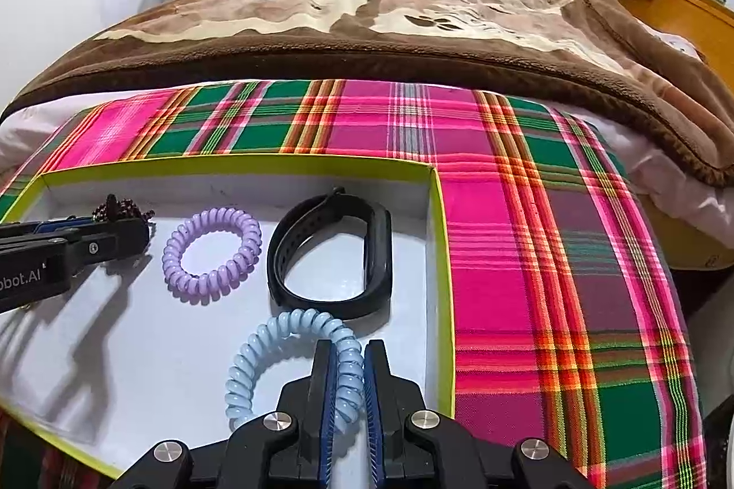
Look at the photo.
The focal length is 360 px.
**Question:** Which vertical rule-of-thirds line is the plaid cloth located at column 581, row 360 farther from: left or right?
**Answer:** Left.

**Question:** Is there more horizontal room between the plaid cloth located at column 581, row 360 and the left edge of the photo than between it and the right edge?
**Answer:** Yes.

